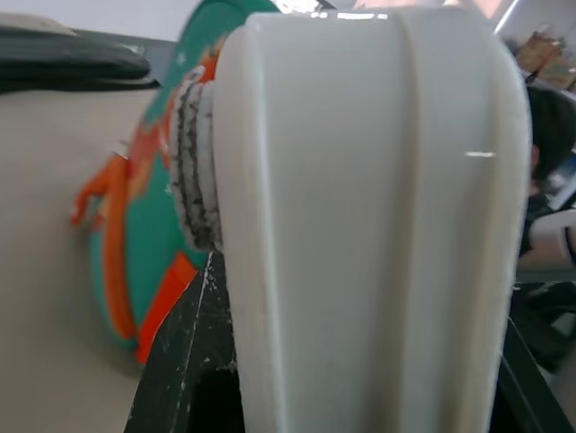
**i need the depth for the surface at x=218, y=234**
2.4 in

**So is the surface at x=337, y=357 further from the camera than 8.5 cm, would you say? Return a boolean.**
false

